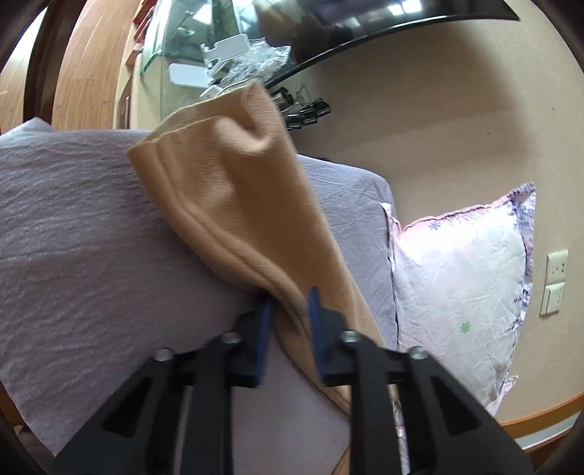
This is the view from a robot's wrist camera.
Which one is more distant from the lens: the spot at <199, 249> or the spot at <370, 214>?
the spot at <370, 214>
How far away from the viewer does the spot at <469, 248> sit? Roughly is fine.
~30cm
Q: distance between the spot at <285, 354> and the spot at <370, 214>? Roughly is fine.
~22cm
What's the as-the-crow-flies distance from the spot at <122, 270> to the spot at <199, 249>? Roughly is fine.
~3cm
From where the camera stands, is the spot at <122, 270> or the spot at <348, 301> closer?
the spot at <122, 270>
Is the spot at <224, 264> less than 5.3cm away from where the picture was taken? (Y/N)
N
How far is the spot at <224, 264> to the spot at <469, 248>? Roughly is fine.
~41cm
